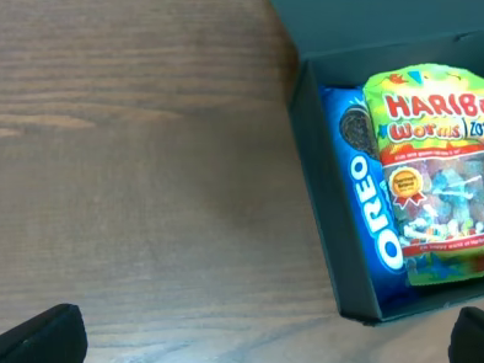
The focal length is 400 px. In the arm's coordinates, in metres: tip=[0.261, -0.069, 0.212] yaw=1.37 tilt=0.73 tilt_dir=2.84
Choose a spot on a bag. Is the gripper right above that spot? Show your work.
Bag: at (464, 166)
Where the gripper would land: (237, 305)
Gap right in the picture ≈ 0.178 m
Gap up in the picture ≈ 0.107 m
Picture right, in the arm's axes = (cos(yaw), sin(yaw)) = (cos(1.37), sin(1.37)) = (0.199, 0.980)
Picture up, in the arm's axes = (-sin(yaw), cos(yaw)) = (-0.980, 0.199)
Move = gap right · picture right + gap up · picture up = 0.178 · (0.199, 0.980) + 0.107 · (-0.980, 0.199) = (-0.069, 0.196) m
Target = tip + move = (0.261, -0.069) + (-0.069, 0.196) = (0.192, 0.127) m
Distance to move = √((-0.069)² + 0.196²) = 0.208 m
Lined up (within 0.02 m)? 0.208 ≥ 0.02, so no
